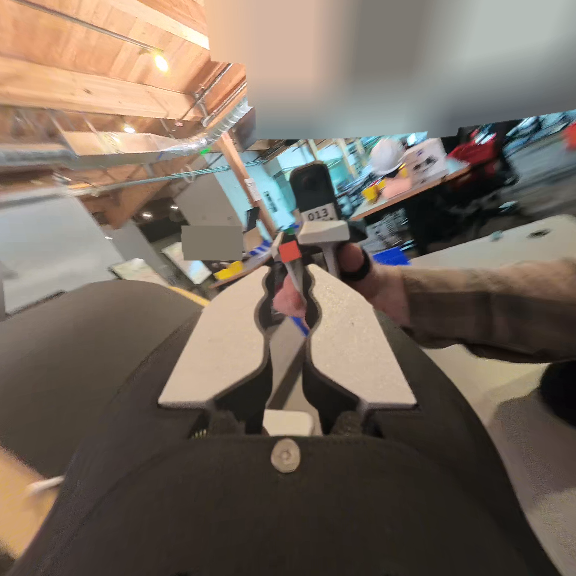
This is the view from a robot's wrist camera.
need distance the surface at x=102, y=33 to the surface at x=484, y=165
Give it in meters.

3.885 m

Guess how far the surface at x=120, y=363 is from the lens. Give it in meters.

0.328 m

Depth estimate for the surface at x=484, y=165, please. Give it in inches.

76.6 in

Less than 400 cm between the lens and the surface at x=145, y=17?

yes

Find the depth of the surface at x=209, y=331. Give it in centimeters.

8.4 cm

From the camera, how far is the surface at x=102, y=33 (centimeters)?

248.6 cm

